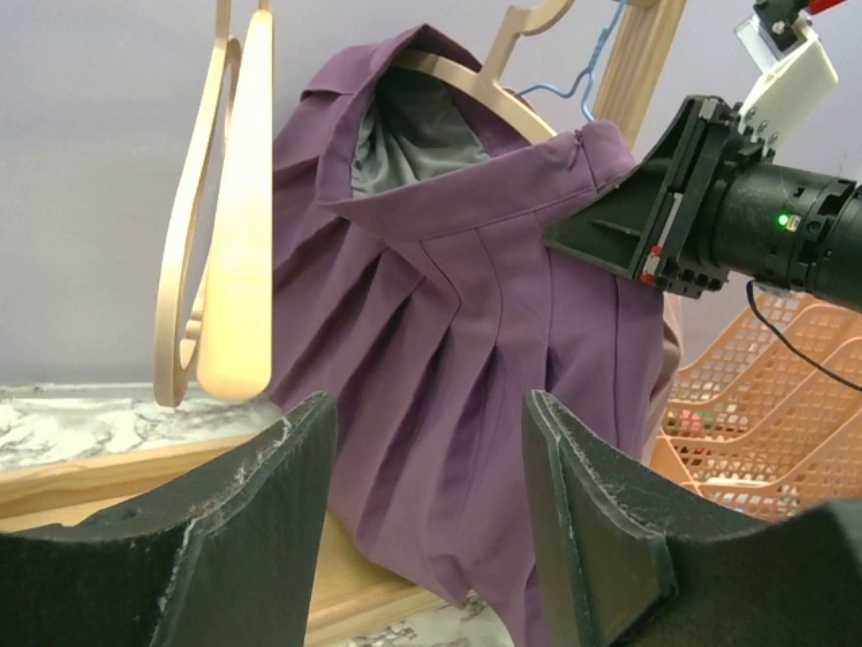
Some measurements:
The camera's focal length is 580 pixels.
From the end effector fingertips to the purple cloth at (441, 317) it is 0.28 meters.
